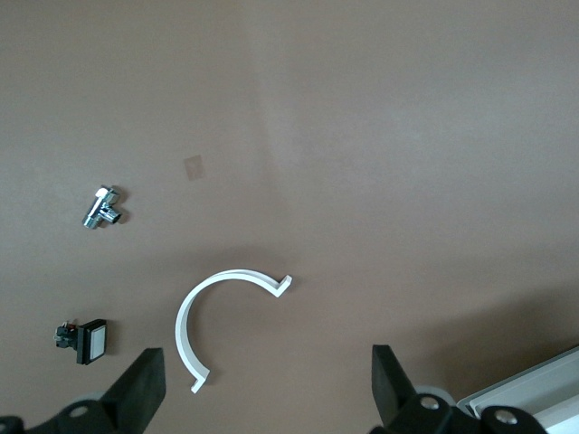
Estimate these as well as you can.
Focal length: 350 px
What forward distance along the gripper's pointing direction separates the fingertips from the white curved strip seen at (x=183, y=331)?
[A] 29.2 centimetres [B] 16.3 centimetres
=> [A] 29.2 centimetres
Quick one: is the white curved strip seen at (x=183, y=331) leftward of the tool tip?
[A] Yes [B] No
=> [A] Yes
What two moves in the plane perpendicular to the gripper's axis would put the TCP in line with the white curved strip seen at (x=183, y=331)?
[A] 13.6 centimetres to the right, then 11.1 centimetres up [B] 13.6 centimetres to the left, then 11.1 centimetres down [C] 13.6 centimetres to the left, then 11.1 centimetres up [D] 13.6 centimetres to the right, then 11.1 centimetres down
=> [B] 13.6 centimetres to the left, then 11.1 centimetres down
